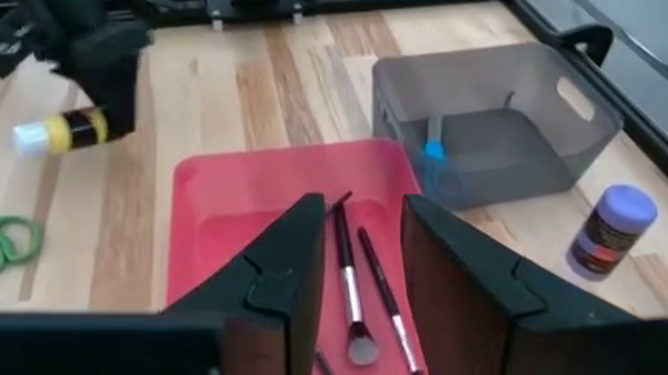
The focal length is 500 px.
Q: To keep a tool well away from the purple bottle located at x=622, y=217, on which side of the white cap located at x=31, y=136 should it wait, left or right in the image?
A: left
Q: Which direction, right or left, do you sweep the purple bottle located at x=622, y=217 to get it closer to the gripper, as the camera sees it?
A: left
